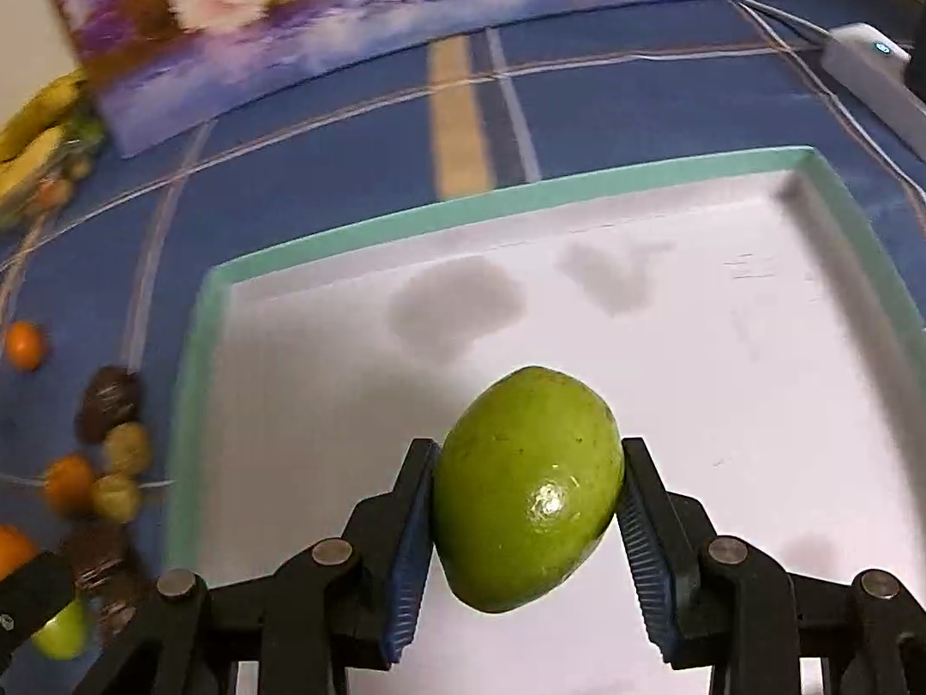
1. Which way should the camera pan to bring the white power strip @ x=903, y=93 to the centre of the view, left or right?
Right
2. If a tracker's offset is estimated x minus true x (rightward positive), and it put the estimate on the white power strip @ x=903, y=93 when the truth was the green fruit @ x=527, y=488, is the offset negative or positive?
Positive
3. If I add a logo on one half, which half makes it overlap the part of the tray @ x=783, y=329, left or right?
Right
